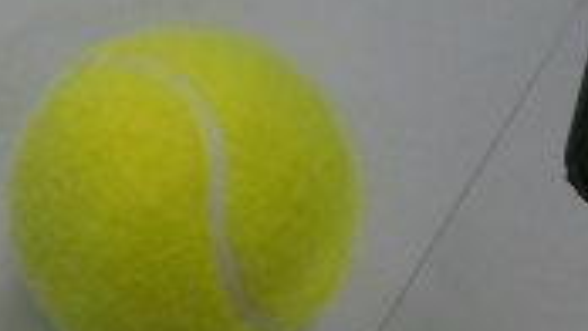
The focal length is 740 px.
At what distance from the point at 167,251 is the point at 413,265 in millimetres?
93

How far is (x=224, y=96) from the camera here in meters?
0.120

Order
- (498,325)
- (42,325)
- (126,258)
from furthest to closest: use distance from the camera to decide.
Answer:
(498,325), (42,325), (126,258)

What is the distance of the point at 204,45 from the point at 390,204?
0.084 m

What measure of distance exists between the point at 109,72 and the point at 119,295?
3.7cm

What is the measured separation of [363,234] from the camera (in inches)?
7.49

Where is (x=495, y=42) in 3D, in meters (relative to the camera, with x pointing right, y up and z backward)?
(0.058, 0.037, -0.222)

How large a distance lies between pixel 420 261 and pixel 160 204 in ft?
0.317

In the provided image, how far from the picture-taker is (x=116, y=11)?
18.7 cm

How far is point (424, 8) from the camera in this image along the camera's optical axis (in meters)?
0.218

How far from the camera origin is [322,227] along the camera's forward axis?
128 millimetres

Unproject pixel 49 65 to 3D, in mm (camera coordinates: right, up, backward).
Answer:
(-62, 25, -177)

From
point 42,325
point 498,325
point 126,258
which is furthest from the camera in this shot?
point 498,325

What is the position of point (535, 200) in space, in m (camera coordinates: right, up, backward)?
(0.064, -0.009, -0.209)

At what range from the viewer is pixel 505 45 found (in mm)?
222

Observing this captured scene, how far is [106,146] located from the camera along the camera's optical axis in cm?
11.5

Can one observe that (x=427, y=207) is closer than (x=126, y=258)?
No

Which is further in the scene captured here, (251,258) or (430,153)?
(430,153)

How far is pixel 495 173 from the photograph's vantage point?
20.8cm

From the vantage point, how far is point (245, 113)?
120mm

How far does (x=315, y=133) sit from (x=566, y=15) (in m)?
0.136

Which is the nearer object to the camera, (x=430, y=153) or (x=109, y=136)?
(x=109, y=136)

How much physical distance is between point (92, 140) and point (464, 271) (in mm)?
114
